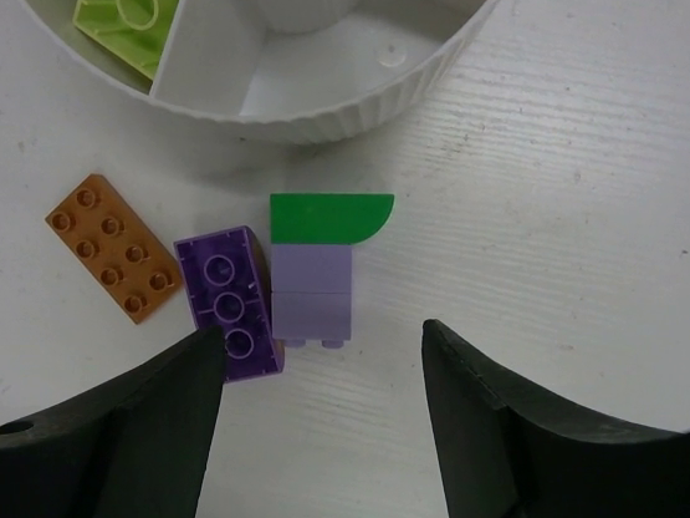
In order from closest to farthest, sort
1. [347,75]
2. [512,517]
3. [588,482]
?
[588,482], [512,517], [347,75]

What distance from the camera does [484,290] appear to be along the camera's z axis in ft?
0.720

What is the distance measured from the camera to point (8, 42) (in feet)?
0.716

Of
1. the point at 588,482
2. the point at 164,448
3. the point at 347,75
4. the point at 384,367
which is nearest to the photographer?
the point at 588,482

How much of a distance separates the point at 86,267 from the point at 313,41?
140mm

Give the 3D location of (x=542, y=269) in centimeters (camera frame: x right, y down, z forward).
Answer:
(8.7, 0.5, 21.7)

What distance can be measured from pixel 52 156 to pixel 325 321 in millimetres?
148

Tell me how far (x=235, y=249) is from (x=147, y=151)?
0.213 ft

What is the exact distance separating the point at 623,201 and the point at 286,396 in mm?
174

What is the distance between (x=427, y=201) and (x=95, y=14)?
13.9cm

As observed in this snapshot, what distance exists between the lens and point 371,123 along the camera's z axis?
165mm

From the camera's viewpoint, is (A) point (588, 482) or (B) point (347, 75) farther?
(B) point (347, 75)

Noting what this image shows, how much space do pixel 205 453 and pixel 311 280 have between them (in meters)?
0.082

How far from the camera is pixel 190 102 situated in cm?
13.9

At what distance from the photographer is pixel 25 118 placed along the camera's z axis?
222 mm

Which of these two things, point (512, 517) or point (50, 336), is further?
point (50, 336)

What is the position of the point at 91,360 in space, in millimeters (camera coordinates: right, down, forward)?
(-123, 49, 235)

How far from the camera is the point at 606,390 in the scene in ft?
0.728

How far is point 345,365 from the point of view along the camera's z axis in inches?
8.96

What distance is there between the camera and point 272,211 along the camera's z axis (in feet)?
0.623

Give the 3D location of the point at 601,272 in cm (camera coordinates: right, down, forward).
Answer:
(11.3, 0.6, 21.6)

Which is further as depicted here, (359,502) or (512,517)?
(359,502)

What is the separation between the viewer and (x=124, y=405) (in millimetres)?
85
